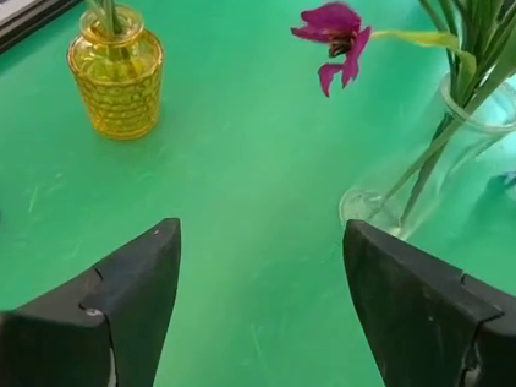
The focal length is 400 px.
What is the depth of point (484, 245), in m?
0.32
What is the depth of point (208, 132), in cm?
36.1
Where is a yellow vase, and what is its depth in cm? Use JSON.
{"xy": [115, 63], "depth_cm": 28.4}
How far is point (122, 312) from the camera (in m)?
0.06
